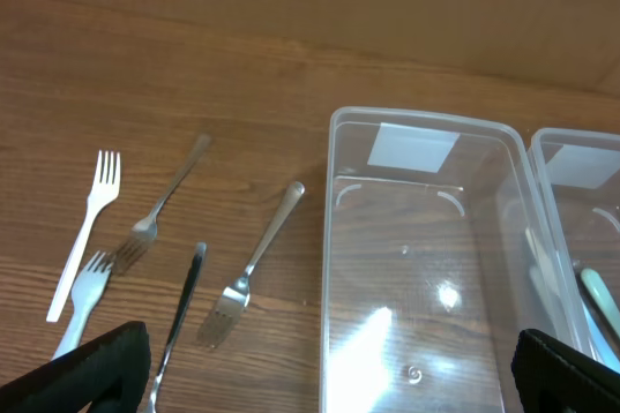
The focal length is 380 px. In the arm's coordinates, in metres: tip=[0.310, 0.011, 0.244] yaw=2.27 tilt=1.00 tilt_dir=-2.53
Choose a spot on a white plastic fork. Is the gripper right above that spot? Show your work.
White plastic fork: at (105, 188)
Where the gripper would land: (290, 401)
Error right in the image ~ -0.202 m
Error up in the image ~ 0.191 m
Image right, in the arm's axes = (cos(yaw), sin(yaw)) = (cos(2.27), sin(2.27)) = (-0.644, 0.765)
Image up, in the arm's axes = (-sin(yaw), cos(yaw)) = (-0.765, -0.644)
Move = error right * image right + error up * image up = -0.202 * (-0.644, 0.765) + 0.191 * (-0.765, -0.644) = (-0.016, -0.278) m
Target = tip + move = (0.310, 0.011) + (-0.016, -0.278) = (0.294, -0.267) m
Distance to move = sqrt((-0.016)**2 + (-0.278)**2) = 0.278 m
Lined up (within 0.02 m)? 0.278 >= 0.02, so no
